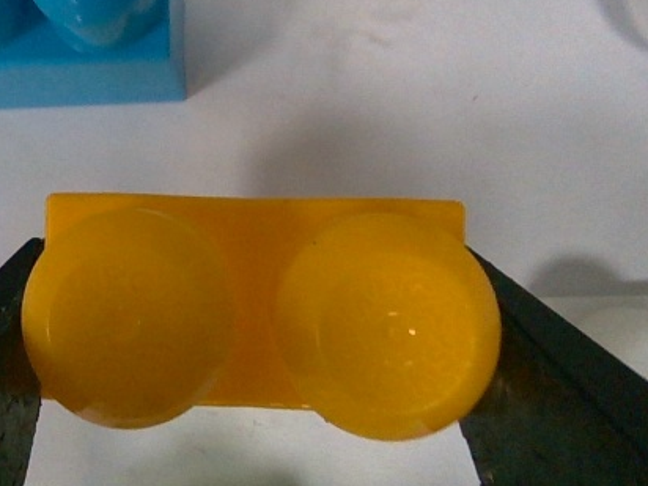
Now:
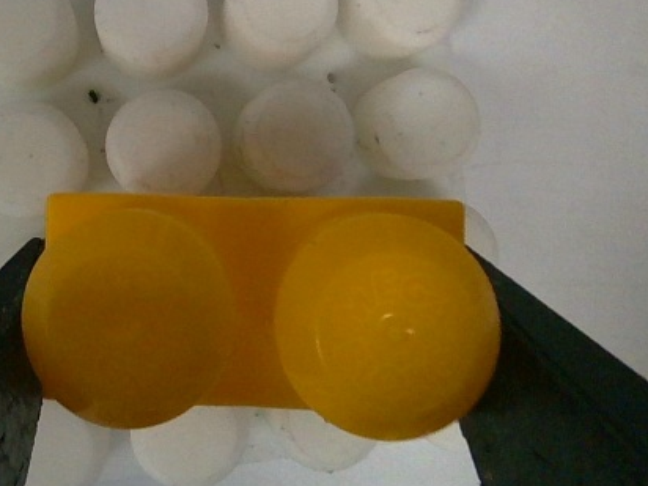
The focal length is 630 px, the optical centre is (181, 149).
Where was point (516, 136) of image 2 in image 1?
out of view
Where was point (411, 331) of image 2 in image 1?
moved
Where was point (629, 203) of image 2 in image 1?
out of view
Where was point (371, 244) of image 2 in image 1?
moved
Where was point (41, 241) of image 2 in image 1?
on the gripper
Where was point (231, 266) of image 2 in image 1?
moved
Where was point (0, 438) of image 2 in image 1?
on the gripper
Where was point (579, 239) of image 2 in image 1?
out of view
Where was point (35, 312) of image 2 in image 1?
on the gripper
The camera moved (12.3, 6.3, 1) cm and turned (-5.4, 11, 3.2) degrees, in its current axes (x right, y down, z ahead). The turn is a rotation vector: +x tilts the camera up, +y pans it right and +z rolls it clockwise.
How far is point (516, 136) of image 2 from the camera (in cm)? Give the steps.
In image 1: out of view, so can't triangulate
Depth ~ 18.2 cm
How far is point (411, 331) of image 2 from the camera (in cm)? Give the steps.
In image 1: it moved, so can't triangulate
Depth ~ 7.3 cm
